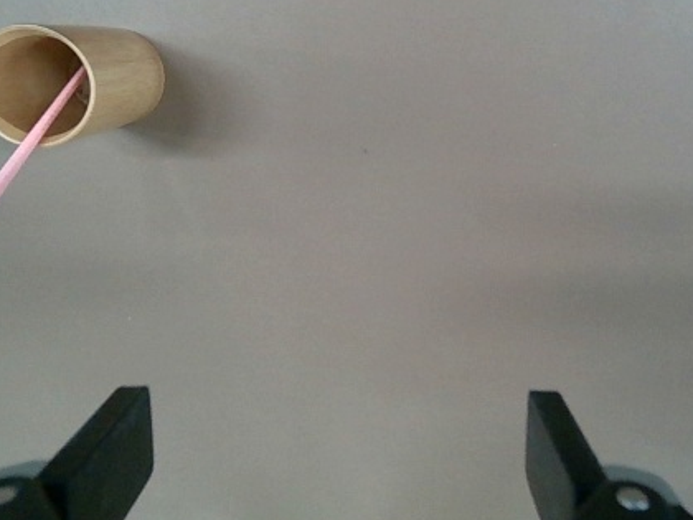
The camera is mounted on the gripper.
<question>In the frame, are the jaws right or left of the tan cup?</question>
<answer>Right</answer>
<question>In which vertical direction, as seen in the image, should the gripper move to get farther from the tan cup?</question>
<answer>Down</answer>
